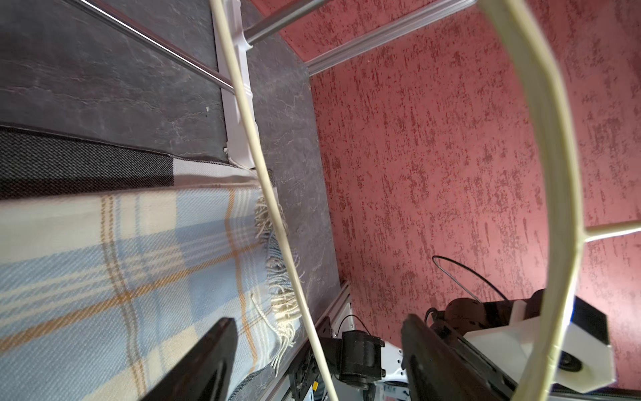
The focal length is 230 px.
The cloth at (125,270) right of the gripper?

No

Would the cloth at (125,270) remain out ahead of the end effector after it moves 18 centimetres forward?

No

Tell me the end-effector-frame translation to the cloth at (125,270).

Left by 16.9 centimetres; down by 5.4 centimetres; forward by 8.7 centimetres

